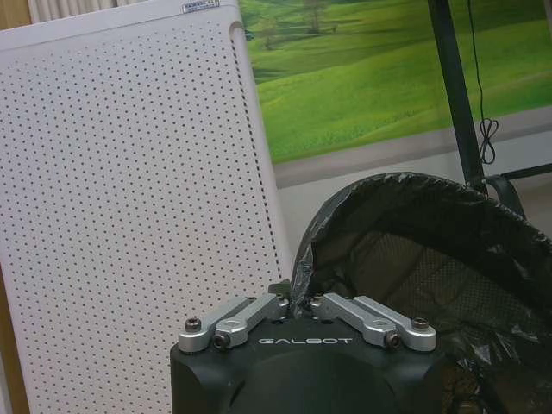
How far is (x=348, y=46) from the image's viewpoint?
3.832 feet

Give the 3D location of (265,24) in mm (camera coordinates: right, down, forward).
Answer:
(-43, -657, 1171)

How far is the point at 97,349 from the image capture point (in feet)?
2.121

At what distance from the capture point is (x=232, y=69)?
0.647 metres

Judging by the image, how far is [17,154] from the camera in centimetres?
65.2

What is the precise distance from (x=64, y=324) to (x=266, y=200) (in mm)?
457

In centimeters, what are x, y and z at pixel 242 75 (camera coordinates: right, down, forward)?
(-6.7, -26.5, 65.1)

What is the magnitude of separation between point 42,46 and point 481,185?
44.99 inches

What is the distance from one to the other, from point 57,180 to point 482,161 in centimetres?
112.5

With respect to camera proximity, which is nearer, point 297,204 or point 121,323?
point 121,323

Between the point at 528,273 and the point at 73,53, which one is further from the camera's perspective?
the point at 73,53

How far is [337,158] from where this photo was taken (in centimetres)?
117.1

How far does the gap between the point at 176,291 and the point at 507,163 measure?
1.165 meters

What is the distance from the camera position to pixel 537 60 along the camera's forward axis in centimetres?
116.0

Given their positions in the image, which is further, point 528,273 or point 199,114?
point 199,114

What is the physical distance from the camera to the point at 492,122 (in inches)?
45.76

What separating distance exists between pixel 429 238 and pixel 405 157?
96.8cm

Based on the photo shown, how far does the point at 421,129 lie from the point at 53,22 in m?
1.068

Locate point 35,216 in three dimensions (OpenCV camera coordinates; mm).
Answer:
(-469, 7, 652)

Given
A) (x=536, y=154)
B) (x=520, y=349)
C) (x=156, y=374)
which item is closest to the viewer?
(x=520, y=349)

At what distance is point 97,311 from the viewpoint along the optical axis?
2.125ft

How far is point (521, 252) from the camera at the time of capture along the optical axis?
25.8 centimetres

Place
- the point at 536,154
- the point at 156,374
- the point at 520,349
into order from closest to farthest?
the point at 520,349
the point at 156,374
the point at 536,154
